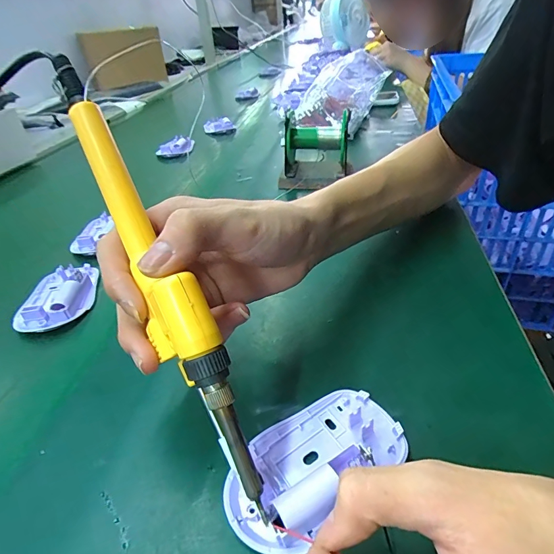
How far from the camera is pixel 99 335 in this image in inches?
11.87

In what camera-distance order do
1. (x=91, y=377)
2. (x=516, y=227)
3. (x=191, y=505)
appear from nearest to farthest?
1. (x=191, y=505)
2. (x=91, y=377)
3. (x=516, y=227)

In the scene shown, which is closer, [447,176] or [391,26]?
[447,176]

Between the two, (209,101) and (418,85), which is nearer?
(418,85)

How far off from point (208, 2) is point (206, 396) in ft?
5.530

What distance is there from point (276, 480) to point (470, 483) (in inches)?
3.75

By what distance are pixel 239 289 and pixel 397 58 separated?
3.231ft

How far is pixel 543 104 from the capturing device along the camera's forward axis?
0.273 metres

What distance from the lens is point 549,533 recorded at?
0.122 m

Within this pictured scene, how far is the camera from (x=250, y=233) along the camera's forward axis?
7.55 inches

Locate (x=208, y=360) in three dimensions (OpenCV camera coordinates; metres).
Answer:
(-0.029, 0.035, 0.161)

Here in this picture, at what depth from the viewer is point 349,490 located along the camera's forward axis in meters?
0.150

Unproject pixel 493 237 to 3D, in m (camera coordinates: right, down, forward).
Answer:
(0.359, -0.065, 0.634)

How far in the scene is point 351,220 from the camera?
10.96 inches

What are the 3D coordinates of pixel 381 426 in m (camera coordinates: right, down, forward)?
(0.058, 0.083, 0.210)

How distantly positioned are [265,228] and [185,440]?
0.132 metres

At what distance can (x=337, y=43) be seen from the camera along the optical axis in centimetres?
136.5

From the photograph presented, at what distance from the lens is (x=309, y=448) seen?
0.685 ft

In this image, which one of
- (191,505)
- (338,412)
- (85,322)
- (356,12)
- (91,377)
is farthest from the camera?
(356,12)

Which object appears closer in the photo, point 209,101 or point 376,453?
point 376,453

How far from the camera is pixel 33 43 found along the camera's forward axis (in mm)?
977

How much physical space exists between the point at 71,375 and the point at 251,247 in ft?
0.579

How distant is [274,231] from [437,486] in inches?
5.27
